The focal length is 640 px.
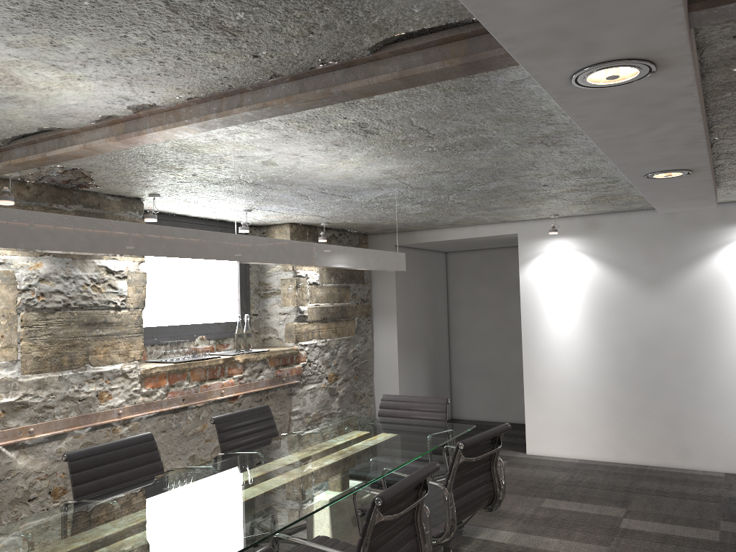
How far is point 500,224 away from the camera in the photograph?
19.7 feet

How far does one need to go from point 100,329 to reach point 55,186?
0.87 m

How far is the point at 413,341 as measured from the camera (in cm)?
686

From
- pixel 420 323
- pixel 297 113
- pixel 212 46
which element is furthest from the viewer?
pixel 420 323

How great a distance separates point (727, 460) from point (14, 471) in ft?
16.5

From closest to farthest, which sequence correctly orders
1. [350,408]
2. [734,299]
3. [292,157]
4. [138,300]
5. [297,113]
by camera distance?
[297,113] → [292,157] → [138,300] → [734,299] → [350,408]

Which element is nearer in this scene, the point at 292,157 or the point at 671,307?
the point at 292,157

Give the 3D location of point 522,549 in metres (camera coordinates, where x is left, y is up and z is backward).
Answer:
(-0.88, -1.57, -3.65)

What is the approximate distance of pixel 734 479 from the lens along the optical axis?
4.87 meters

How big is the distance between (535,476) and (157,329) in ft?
10.4

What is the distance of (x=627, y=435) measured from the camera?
5.43m

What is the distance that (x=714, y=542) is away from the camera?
12.0 feet

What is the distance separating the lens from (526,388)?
586cm

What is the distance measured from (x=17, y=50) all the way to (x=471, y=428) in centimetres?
286

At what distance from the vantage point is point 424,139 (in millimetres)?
2803

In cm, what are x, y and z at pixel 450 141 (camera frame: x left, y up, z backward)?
(-37, 60, -286)

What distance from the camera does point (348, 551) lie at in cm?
254

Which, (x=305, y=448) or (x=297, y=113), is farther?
(x=305, y=448)

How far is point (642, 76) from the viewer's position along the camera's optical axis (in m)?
1.65

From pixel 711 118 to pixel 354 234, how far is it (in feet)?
13.5

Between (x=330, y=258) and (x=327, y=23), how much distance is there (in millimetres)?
1705

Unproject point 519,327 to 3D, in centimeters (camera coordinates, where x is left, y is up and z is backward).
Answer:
(-173, -59, -728)
